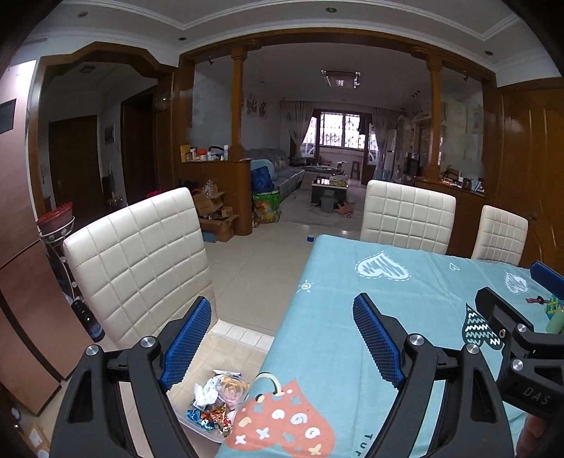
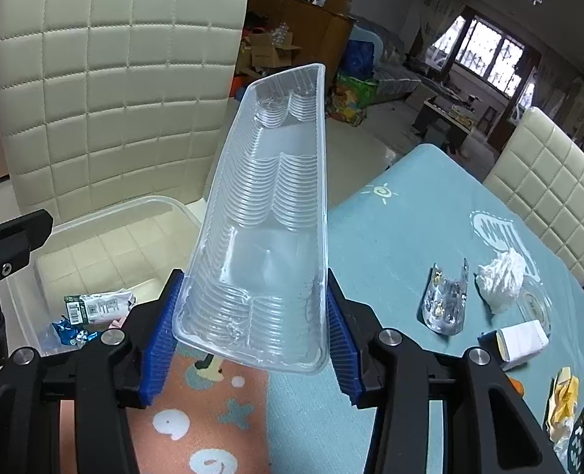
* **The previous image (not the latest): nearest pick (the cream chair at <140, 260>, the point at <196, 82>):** cream chair at <140, 260>
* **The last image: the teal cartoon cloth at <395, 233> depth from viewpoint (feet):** 1
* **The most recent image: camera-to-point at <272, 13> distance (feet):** 6
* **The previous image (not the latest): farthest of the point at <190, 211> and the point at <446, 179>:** point at <446, 179>
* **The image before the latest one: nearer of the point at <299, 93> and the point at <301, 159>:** point at <299, 93>
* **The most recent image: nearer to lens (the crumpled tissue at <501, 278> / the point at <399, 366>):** point at <399, 366>
